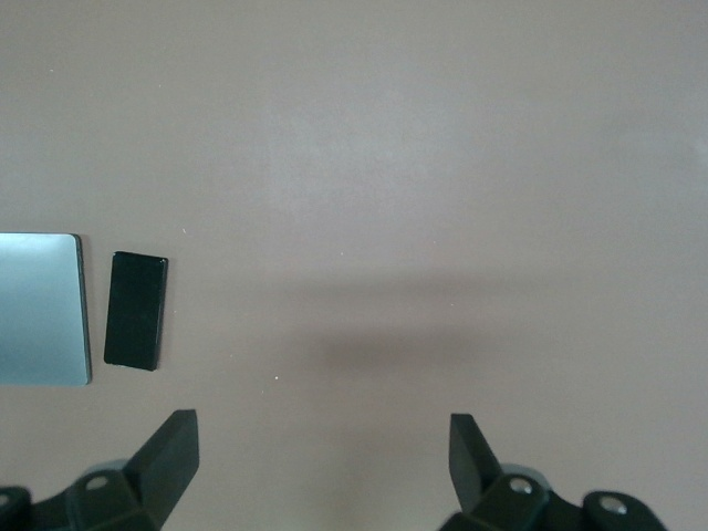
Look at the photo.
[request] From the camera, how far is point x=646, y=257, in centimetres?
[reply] It's 55.1 centimetres away.
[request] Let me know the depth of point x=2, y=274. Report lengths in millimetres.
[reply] It's 576 millimetres away.
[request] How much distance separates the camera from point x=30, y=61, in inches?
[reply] It's roughly 21.4 inches from the lens.
